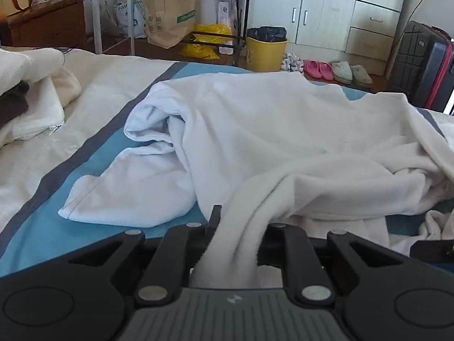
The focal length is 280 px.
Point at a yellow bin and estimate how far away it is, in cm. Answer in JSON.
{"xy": [263, 56], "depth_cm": 145.1}
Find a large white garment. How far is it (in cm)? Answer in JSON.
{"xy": [209, 129], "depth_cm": 30.5}
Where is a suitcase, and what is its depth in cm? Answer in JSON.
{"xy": [429, 60], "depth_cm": 90.8}
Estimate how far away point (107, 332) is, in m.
0.046
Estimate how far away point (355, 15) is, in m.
1.563
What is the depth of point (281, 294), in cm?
6.2
